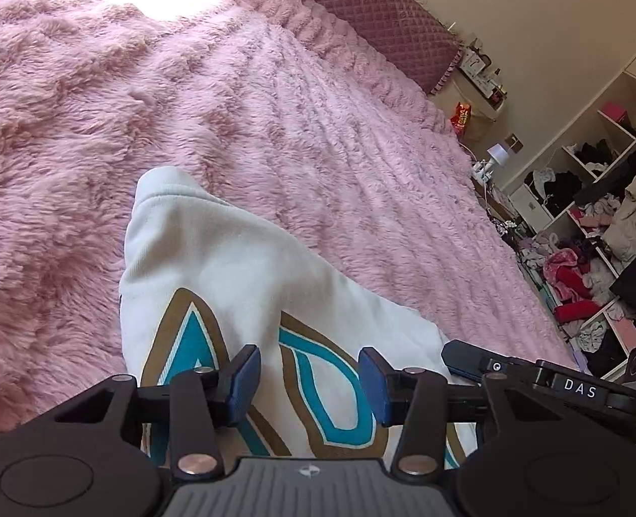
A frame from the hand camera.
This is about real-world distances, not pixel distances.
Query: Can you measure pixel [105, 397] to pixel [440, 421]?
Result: Approx. 8.2 centimeters.
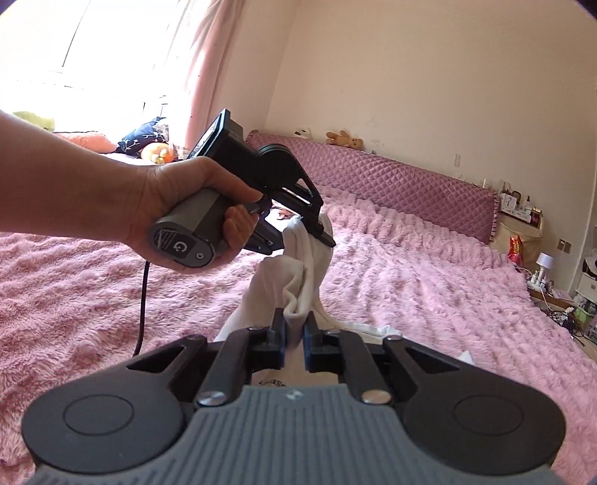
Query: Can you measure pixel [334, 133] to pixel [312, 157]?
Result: Approx. 36.3 centimeters.
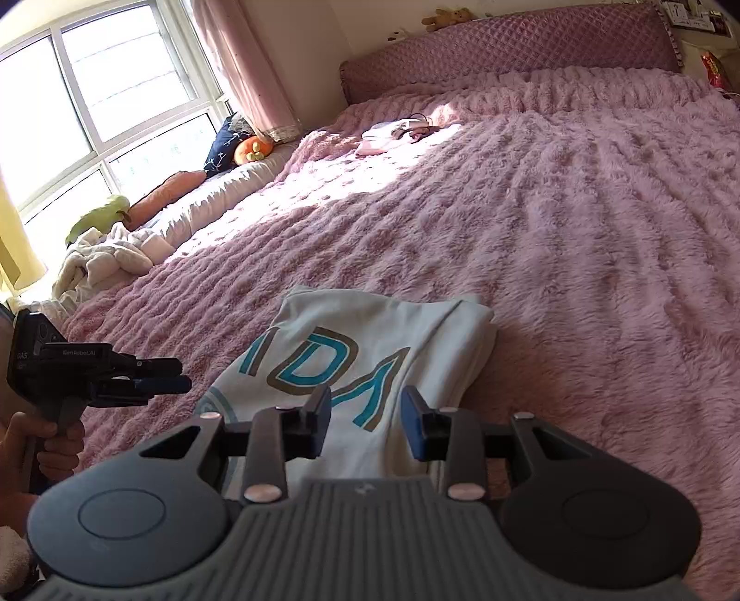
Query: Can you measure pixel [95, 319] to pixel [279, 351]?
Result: Approx. 81.4 centimeters.
